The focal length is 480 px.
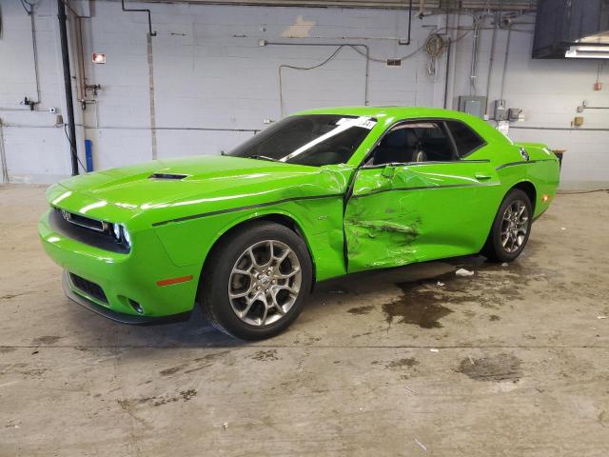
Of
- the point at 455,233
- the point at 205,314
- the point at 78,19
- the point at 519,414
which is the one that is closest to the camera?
the point at 519,414

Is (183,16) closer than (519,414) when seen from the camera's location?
No

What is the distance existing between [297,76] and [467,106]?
133 inches

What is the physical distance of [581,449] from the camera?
190cm

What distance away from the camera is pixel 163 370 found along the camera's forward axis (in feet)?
8.24

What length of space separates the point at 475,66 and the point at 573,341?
7.78 meters

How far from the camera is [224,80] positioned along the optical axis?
928 centimetres

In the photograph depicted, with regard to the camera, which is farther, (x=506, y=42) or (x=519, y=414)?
(x=506, y=42)

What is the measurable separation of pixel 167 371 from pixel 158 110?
783 centimetres

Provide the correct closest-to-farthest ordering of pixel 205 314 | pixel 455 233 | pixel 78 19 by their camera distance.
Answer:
pixel 205 314
pixel 455 233
pixel 78 19

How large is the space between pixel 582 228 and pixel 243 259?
5.17 m

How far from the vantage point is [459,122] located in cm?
390

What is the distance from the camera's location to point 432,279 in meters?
3.94

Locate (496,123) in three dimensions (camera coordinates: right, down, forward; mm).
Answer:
(3856, -2115, 9586)

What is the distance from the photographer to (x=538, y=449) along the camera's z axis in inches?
74.6

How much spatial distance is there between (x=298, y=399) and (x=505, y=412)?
0.94 metres

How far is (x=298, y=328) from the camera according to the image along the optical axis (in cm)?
300

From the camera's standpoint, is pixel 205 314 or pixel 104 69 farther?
pixel 104 69

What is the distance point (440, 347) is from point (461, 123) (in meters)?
2.02

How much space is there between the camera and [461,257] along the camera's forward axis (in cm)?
463

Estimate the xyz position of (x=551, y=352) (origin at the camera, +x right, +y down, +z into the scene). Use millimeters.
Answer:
(1399, 704, 2701)

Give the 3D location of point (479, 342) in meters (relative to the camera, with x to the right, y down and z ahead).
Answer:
(1.03, 0.67, 2.82)

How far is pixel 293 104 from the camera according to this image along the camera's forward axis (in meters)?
9.46
